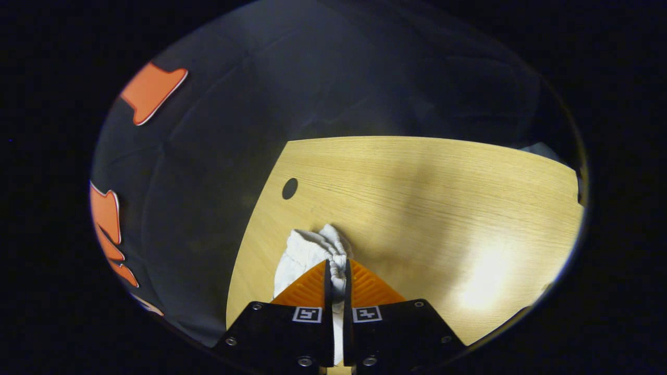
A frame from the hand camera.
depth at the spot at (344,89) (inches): 17.6
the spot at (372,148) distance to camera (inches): 10.3
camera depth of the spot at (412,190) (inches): 7.5
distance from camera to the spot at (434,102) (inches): 16.6
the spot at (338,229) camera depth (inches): 9.0
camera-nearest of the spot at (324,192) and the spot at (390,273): spot at (390,273)
